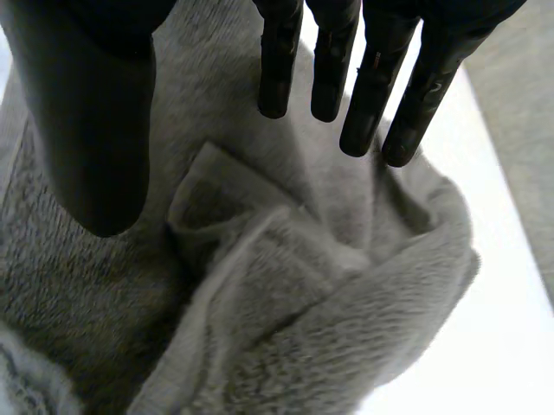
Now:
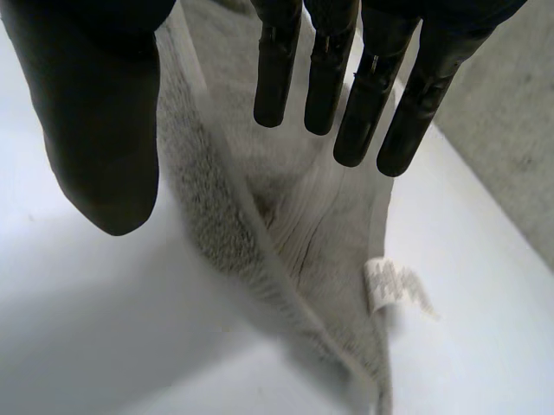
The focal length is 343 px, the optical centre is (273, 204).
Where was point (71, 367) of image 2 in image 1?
out of view
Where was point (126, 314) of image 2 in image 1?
out of view
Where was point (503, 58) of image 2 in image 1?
out of view
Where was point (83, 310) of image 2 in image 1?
out of view
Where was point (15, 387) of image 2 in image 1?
out of view
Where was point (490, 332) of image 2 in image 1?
out of view
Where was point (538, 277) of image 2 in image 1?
out of view
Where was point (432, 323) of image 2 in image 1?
out of view
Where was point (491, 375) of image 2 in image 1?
out of view
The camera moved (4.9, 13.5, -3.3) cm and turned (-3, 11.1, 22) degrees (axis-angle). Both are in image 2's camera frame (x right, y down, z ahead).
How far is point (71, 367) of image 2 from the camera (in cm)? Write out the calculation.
Same point in image 1: out of view, so can't triangulate
Estimated depth ≈ 19.4 cm
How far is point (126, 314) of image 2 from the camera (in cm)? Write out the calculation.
Same point in image 1: out of view, so can't triangulate
Estimated depth ≈ 22.1 cm
